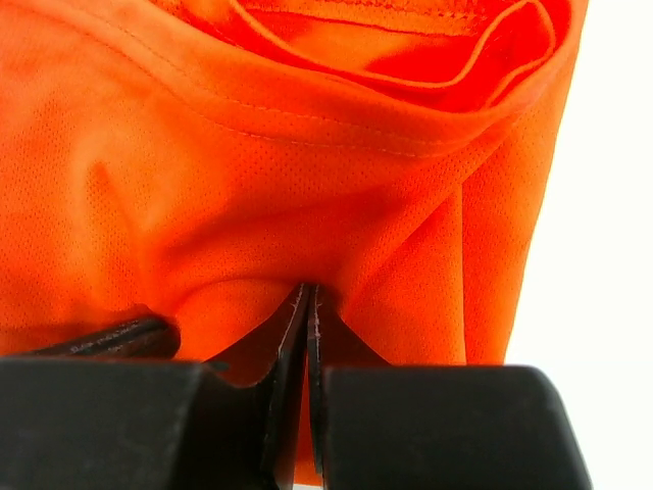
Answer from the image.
The estimated depth of pixel x=453, y=335 from the camera is 131 millimetres.
As the crow flies, pixel x=282, y=223 to pixel x=89, y=206 is 67 millimetres.
The 3D distance between pixel x=295, y=54 and pixel x=453, y=335 comes to 99 millimetres.
When pixel x=438, y=219 and pixel x=197, y=407 are compared by distance to the camera, the closer is pixel x=197, y=407.
In the real scene, pixel x=361, y=145 and pixel x=197, y=407 are separated by 94 millimetres, point to point.
Measured from the camera, pixel x=295, y=54 is 112 millimetres away.
Pixel x=282, y=223 lies at roughly 126 millimetres from the camera.
The camera is separated from pixel x=89, y=206 by 133 millimetres.
